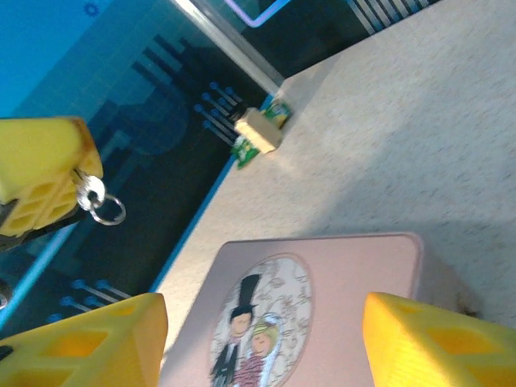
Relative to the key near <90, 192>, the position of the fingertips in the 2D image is lower.
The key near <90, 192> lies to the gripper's left.
